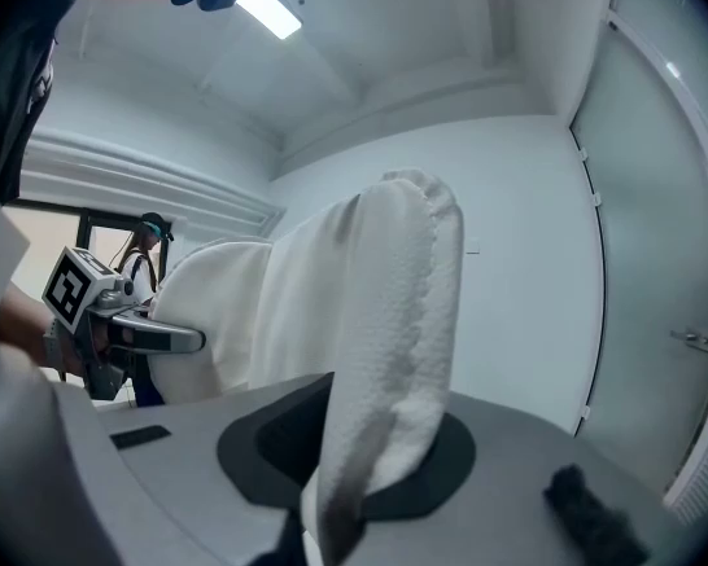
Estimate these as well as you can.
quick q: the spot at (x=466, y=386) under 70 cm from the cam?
No

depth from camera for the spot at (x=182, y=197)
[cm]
Roughly 153.2 cm from the viewpoint.

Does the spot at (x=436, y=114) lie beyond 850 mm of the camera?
Yes

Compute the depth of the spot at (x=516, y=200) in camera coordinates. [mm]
That's 1119 mm.

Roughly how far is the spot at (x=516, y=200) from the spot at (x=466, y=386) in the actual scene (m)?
Around 1.409 m, point to point.

